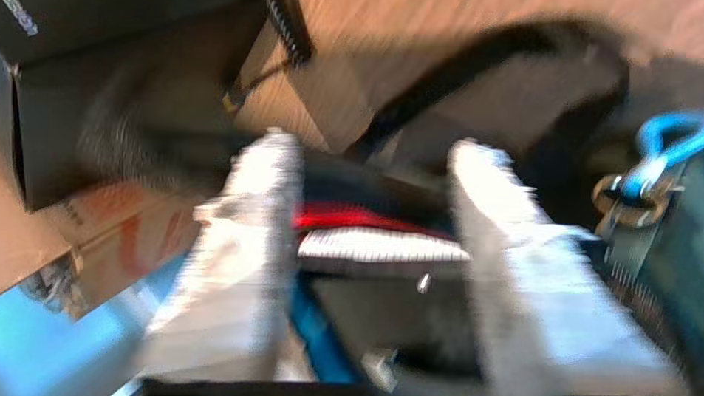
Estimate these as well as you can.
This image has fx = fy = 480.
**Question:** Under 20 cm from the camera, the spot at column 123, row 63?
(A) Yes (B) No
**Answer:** B

